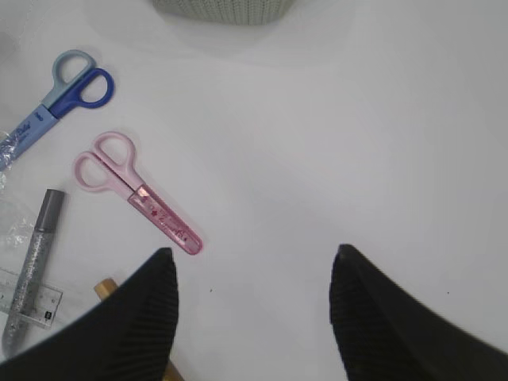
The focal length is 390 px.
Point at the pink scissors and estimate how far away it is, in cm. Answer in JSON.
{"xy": [124, 180], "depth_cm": 31.2}
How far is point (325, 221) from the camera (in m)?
0.309
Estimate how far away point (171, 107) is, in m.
0.321
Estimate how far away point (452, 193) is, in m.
0.309
